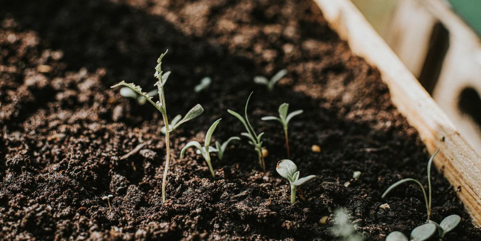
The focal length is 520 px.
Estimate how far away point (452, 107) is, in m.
0.326
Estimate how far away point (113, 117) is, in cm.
32.2
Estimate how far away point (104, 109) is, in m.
0.327
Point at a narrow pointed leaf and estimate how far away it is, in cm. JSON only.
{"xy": [189, 116], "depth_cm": 26.2}
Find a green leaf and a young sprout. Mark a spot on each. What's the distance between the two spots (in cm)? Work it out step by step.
Green leaf: at (140, 93), depth ≈ 24.3 cm
Young sprout: at (164, 111), depth ≈ 25.5 cm
Gap in the image plane ≈ 1.3 cm
Depth gap = 25.5 − 24.3 = 1.2 cm
Distance = √(gap in the image plane² + depth gap²) = √(1.3² + 1.2²) = 1.8 cm
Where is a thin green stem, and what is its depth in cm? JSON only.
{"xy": [287, 143], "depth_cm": 29.8}
